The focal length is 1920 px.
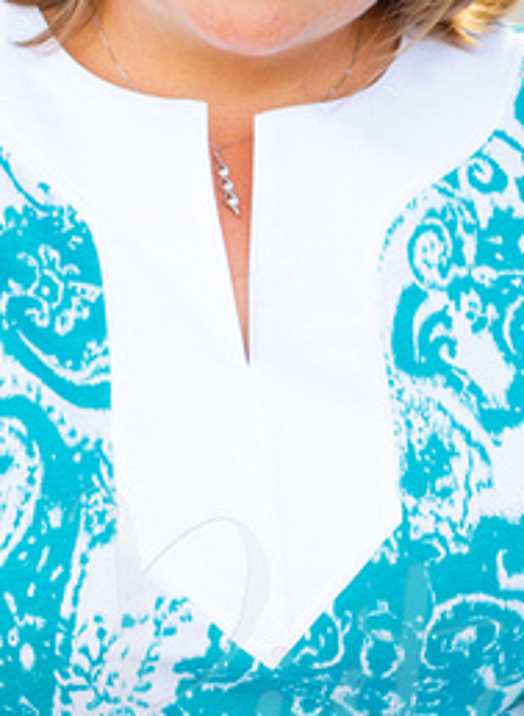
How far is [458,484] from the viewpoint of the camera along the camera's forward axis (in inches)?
66.6

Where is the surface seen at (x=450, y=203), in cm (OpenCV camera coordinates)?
(17, -14, 177)

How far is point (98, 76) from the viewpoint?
178 cm

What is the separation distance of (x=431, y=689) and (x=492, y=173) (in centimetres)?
47

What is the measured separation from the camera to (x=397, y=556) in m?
1.67

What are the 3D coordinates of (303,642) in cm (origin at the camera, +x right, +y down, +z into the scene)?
(4, 24, 166)

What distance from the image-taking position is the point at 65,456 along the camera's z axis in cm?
166

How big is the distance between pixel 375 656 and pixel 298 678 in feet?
0.23

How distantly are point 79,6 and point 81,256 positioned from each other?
0.89ft

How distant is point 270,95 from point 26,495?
0.45 m

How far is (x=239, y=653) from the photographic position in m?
1.66

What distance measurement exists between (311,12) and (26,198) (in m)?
0.30

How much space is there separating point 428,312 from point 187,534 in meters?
0.29

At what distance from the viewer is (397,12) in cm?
188

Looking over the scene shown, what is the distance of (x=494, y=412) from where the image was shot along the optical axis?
1709 millimetres

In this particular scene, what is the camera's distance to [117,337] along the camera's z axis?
1.68 metres

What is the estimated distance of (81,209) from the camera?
1.71 metres

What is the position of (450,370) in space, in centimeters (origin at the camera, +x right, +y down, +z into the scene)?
(17, 1, 172)
